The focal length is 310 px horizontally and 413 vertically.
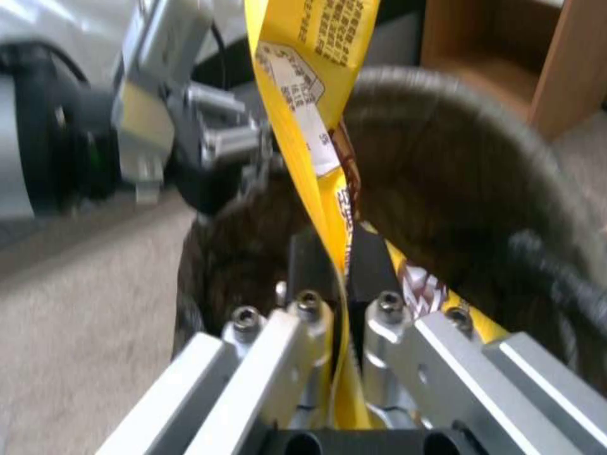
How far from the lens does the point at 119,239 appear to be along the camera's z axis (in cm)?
77.8

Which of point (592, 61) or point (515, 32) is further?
point (515, 32)

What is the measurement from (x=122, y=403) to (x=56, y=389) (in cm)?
14.6

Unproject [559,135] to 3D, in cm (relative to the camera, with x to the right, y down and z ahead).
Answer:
(67.8, -17.7, 80.5)

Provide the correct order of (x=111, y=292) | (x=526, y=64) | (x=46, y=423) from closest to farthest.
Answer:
1. (x=46, y=423)
2. (x=111, y=292)
3. (x=526, y=64)

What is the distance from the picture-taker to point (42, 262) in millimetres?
760

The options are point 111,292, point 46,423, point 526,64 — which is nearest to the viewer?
point 46,423

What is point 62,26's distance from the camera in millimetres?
556

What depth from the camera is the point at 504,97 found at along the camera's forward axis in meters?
0.83

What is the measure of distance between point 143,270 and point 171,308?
0.409ft

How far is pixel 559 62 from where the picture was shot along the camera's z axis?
0.68 metres

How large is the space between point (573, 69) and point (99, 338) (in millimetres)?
1147

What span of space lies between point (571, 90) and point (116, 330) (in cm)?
113.9

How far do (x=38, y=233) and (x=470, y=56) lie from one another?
4.329ft

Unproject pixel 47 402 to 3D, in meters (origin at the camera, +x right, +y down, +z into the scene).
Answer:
(-0.477, 0.248, 0.565)

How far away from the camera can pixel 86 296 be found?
2.262 ft

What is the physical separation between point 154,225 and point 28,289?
11.63 inches

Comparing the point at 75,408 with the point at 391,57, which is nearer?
the point at 75,408

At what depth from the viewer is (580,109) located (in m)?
0.81

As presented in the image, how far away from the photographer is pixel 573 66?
70.6cm

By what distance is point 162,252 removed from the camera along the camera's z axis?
74.0cm

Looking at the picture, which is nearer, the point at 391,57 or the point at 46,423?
the point at 46,423

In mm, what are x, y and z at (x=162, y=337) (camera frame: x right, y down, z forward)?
(-281, 168, 611)
